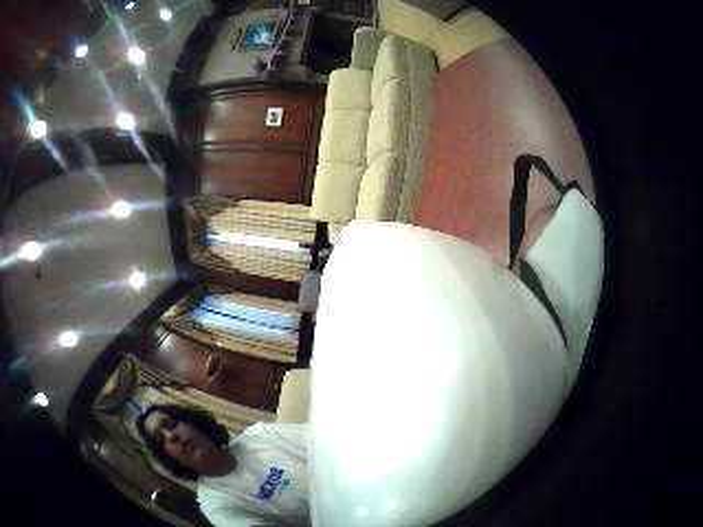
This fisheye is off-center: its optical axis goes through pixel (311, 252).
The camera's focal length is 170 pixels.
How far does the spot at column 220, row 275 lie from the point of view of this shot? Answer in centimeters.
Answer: 395.4 cm
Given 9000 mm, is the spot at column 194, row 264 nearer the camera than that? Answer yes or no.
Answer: yes
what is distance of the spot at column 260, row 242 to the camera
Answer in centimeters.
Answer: 347.3 cm
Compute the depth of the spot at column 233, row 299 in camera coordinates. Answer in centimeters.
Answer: 382.0 cm
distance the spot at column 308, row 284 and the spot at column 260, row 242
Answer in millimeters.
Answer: 1789 mm
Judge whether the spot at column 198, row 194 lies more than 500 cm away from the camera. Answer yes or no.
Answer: no
